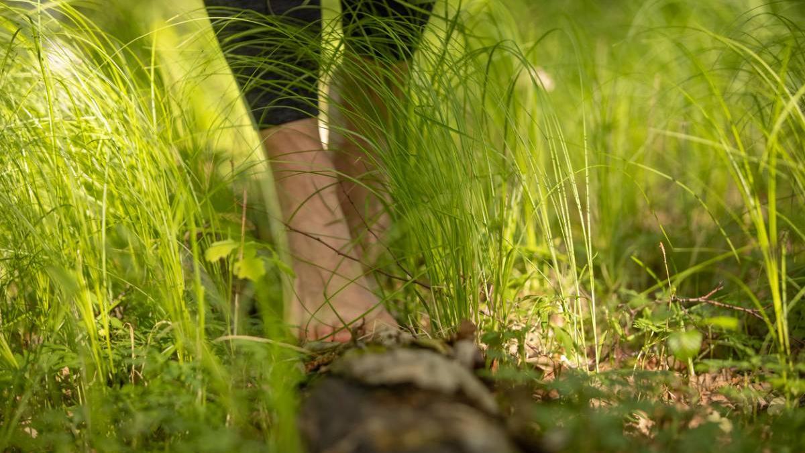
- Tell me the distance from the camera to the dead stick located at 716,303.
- 1.26 meters
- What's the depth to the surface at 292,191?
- 1.41 meters
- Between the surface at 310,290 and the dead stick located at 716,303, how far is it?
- 0.49 meters
